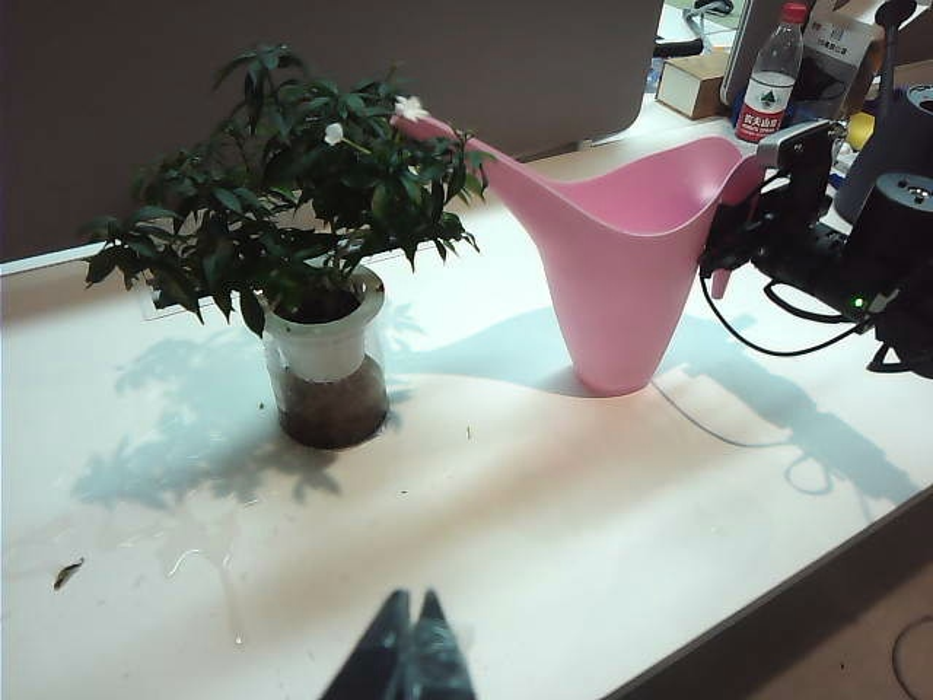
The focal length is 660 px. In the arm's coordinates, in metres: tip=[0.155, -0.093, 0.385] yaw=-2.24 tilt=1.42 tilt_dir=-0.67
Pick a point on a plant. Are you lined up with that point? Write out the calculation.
Plant: pixel (302, 146)
Where the gripper would land if it went straight down: below the image
Offset right in the image ~ -0.102 m
Offset up in the image ~ 0.350 m
Image right, in the arm's axes = (cos(yaw), sin(yaw)) = (cos(-2.24), sin(-2.24)) = (-0.620, -0.784)
Image up, in the arm's axes = (-sin(yaw), cos(yaw)) = (0.784, -0.620)
Move = offset right * image right + offset up * image up = -0.102 * (-0.620, -0.784) + 0.350 * (0.784, -0.620) = (0.338, -0.137) m
New position = tip + move = (0.155, -0.093) + (0.338, -0.137) = (0.493, -0.230) m
Distance to move = sqrt(0.338**2 + (-0.137)**2) = 0.365 m
Lined up (within 0.02 m)? 0.365 >= 0.02, so no
